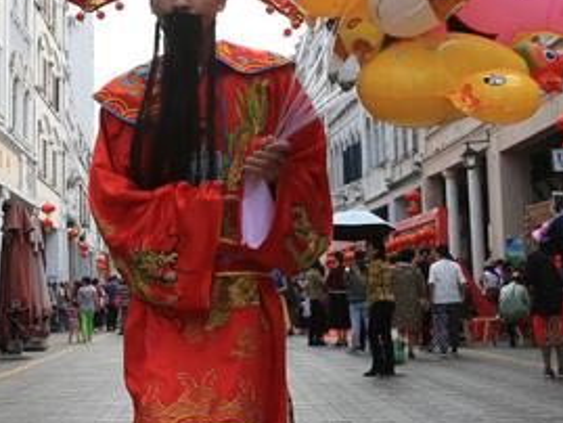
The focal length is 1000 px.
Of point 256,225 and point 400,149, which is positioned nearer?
point 256,225

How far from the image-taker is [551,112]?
20622 mm

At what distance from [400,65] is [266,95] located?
3835 mm

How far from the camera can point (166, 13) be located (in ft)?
10.2

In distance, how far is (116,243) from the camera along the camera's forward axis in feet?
9.40

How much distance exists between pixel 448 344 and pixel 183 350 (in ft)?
48.8

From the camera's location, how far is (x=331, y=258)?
2451 centimetres

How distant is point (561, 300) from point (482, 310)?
919cm

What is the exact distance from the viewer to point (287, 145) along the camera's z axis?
2824 mm

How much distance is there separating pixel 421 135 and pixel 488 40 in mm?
24330

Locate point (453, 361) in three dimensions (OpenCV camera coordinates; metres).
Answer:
(2.60, 2.27, 15.45)

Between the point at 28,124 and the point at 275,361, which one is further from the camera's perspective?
the point at 28,124

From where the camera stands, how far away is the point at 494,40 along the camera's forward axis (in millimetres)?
7802

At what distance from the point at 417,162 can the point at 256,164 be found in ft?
96.9

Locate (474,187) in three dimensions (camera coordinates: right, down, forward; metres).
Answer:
(4.85, -0.62, 25.56)

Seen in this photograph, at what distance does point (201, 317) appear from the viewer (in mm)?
2876

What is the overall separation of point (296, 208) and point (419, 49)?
4.12m

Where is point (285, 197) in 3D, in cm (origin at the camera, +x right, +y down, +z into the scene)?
(1, -4, 296)

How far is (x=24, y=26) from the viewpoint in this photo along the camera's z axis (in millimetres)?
32850

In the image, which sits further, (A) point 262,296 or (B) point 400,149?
(B) point 400,149

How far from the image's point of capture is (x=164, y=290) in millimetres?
2819
